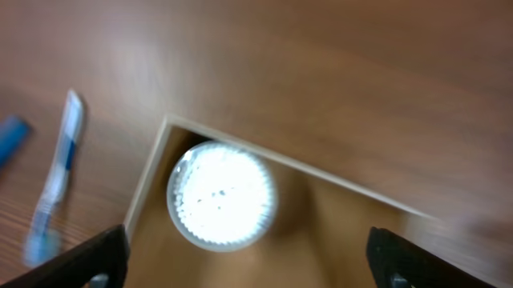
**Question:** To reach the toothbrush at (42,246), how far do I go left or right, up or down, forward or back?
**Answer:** Move 0.223 m to the left, 0.140 m down and 0.127 m forward.

